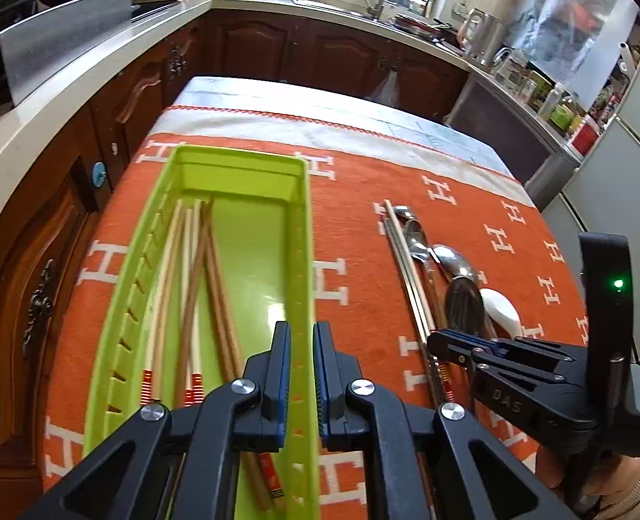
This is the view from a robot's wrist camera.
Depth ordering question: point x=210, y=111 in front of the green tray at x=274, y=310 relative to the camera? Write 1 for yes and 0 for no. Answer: 0
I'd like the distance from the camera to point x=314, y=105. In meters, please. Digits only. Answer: 0.424
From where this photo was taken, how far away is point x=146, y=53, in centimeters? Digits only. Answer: 36.2
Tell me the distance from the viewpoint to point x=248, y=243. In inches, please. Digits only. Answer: 9.2
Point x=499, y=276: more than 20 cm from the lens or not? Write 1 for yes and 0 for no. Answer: 1
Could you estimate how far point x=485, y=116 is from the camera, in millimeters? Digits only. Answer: 929
